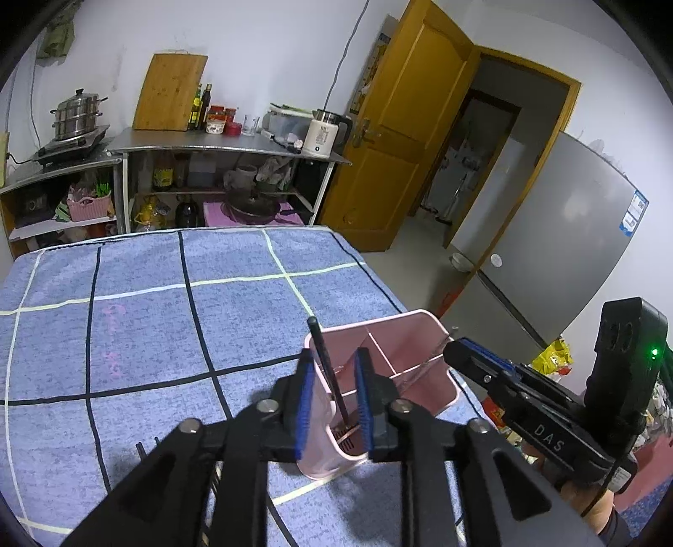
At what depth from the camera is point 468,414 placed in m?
0.33

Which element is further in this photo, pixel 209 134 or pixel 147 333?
pixel 209 134

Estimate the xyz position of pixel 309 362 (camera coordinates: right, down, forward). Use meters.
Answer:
(-0.010, 0.033, 0.113)

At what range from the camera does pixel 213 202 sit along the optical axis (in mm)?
1272

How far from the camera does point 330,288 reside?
1.483 ft

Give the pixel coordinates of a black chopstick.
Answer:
[332, 374]

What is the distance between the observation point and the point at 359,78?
4.224 ft

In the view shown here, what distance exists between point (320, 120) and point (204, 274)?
103.8cm

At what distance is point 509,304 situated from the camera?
92.2cm

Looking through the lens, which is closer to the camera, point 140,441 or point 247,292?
point 140,441

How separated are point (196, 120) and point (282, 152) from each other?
0.56 m

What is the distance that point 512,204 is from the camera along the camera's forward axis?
212.7cm

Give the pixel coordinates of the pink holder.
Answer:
(414, 362)

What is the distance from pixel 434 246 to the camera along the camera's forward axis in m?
2.80

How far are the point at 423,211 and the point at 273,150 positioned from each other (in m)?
2.89

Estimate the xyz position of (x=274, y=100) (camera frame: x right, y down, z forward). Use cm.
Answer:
(-33.4, -109.1, 118.4)

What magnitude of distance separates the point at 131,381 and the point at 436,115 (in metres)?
1.97

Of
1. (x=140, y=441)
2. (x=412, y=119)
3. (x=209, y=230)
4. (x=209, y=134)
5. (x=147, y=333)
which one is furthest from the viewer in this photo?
(x=412, y=119)

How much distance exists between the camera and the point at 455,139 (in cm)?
282.8
